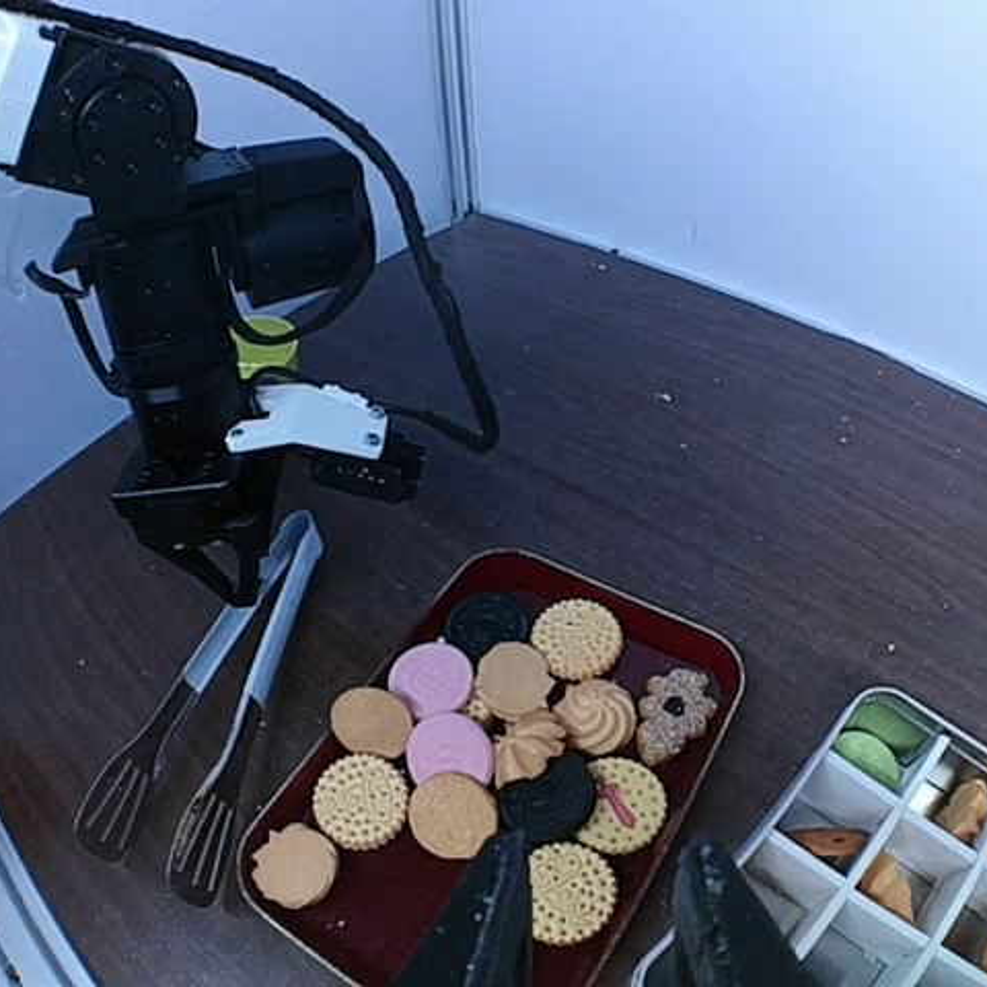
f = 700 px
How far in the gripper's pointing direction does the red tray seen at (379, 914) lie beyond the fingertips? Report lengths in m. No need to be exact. 0.10 metres
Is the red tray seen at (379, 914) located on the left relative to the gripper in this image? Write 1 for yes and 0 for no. 1
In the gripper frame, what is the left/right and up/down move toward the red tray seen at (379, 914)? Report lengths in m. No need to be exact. left by 0.10 metres; down by 0.19 metres
